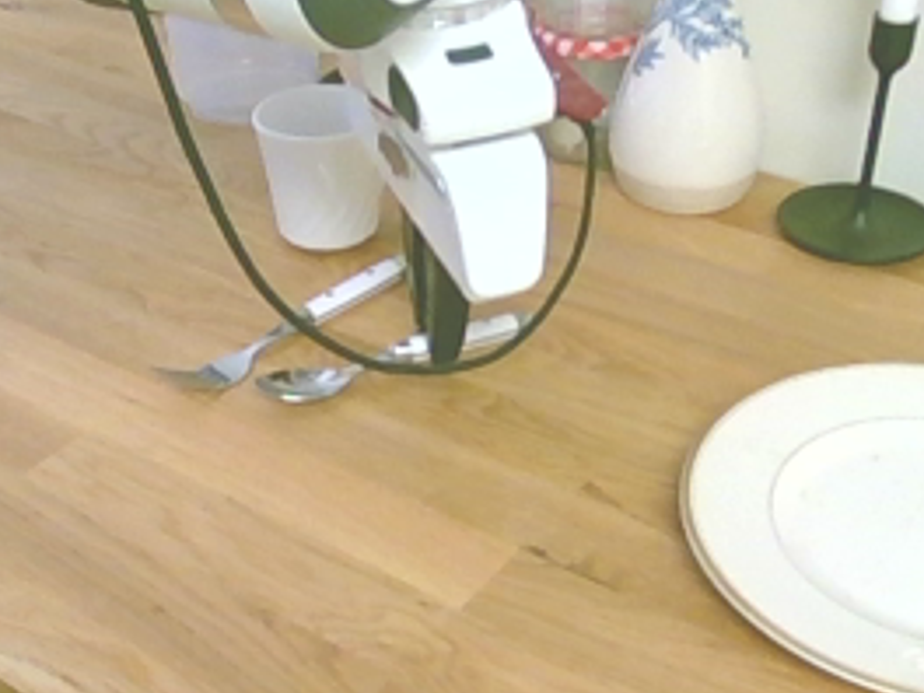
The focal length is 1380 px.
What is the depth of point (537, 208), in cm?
62.7
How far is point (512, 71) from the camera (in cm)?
61.1
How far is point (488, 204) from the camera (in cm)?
61.7
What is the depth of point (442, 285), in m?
0.730
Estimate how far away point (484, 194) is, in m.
0.615
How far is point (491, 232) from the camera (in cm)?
62.4
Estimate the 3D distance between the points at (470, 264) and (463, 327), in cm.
13.1
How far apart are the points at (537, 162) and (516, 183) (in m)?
0.014
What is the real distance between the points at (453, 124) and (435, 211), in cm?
7.1
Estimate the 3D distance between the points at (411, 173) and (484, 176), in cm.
8.5
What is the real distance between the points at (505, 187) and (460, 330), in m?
0.155
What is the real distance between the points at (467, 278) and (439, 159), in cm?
5.7
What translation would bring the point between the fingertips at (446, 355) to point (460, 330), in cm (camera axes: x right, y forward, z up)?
0.9, -2.4, 1.2
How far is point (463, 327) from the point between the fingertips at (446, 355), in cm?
3.0
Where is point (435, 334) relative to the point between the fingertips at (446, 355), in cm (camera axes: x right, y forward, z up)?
-0.5, -2.9, 0.9
